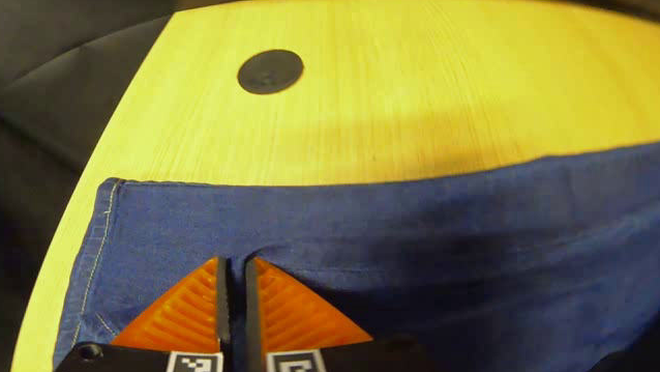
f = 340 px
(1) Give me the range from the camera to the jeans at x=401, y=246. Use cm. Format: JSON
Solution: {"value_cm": 14.3}
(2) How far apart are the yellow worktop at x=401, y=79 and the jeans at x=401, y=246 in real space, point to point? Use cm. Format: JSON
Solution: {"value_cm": 11.2}
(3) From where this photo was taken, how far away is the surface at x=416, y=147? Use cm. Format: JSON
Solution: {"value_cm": 16.9}
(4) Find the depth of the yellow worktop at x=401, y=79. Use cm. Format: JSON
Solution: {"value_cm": 19.1}
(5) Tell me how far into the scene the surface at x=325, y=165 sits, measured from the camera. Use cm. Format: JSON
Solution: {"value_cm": 16.9}
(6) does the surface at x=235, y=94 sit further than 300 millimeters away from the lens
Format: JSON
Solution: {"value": false}
